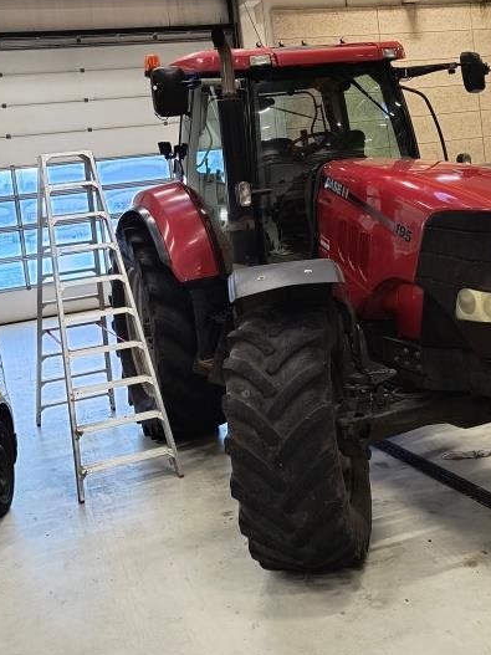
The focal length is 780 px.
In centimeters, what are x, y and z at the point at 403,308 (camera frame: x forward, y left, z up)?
(298, -61, 7)

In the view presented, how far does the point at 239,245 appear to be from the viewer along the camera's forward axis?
3.34m

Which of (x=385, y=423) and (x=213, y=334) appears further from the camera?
(x=213, y=334)

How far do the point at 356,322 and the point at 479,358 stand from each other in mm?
479

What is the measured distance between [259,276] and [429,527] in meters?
1.26

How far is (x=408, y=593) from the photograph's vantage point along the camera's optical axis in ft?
9.08

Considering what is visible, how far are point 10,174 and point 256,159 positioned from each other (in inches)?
260

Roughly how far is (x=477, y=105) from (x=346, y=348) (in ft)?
30.6

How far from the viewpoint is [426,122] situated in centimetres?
1076

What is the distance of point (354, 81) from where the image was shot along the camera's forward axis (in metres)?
3.73

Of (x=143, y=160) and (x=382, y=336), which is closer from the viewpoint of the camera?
(x=382, y=336)

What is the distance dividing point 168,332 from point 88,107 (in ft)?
19.8

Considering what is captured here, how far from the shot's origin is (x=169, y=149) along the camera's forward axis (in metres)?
4.76

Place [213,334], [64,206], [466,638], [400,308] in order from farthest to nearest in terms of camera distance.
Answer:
1. [64,206]
2. [213,334]
3. [400,308]
4. [466,638]

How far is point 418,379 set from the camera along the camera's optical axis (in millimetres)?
2935

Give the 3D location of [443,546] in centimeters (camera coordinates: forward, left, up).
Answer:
(305, -75, -81)

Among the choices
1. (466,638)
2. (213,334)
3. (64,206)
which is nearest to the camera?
(466,638)

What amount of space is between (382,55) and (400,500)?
6.92ft

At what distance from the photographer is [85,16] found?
30.4 ft

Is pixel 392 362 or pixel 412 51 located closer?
pixel 392 362

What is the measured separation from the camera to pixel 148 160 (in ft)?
32.7

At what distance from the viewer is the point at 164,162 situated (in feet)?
32.9

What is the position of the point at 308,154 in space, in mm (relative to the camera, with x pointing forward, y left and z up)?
(3614, -301, 820)
